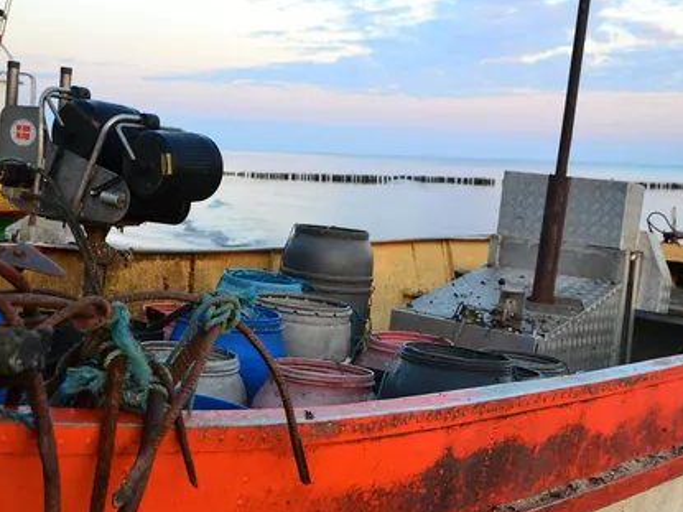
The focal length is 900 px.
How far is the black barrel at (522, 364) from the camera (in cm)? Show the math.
Edge pixels: (487, 350), (568, 371)
Actual size ≈ 36.3 cm
Size in the image = sqrt((568 - 487)^2 + (371 - 350)^2) = 84 px
Distance = focal length * actual size / size in the image = 900 * 36.3 / 84 = 388.9 cm
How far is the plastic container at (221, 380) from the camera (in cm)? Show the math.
Edge pixels: (196, 388), (247, 401)
Actual size ≈ 17.4 cm
Size in the image = sqrt((247 - 196)^2 + (401 - 388)^2) = 53 px
Distance = focal length * actual size / size in the image = 900 * 17.4 / 53 = 295.5 cm
